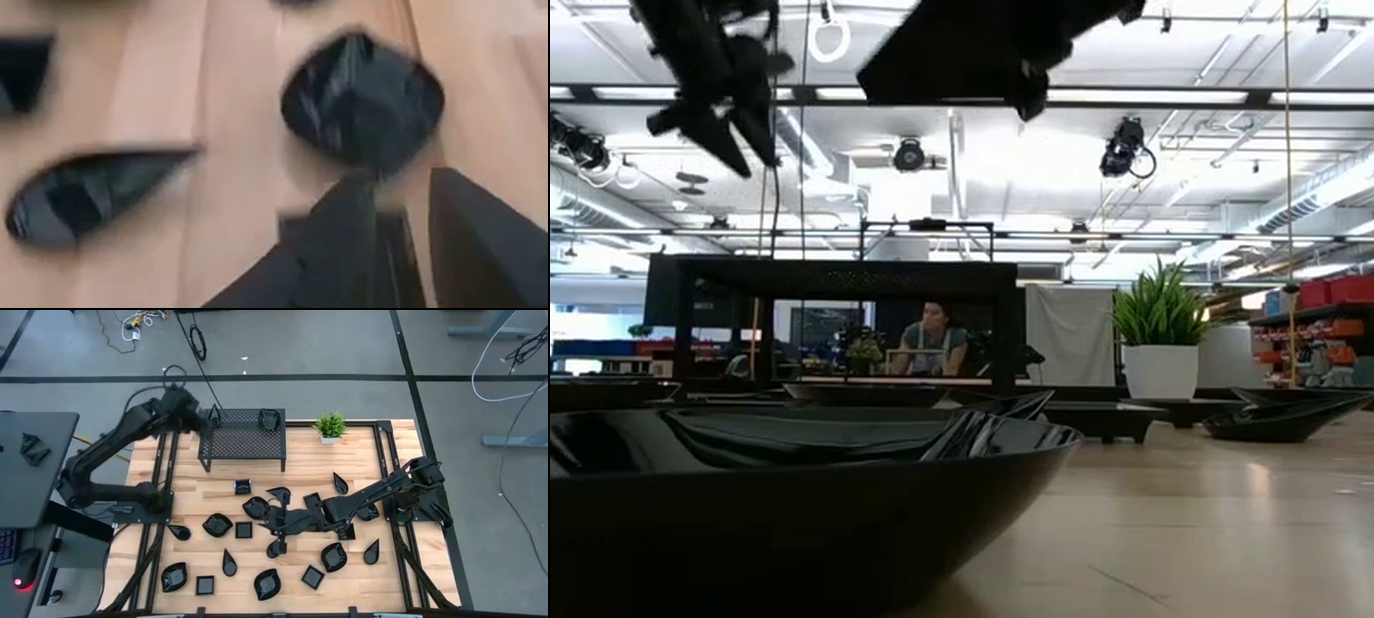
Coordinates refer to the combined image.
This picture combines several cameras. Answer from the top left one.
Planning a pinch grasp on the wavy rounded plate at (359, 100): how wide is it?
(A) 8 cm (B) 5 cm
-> A
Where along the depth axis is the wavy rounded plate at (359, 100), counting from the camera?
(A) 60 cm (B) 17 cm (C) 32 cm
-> C
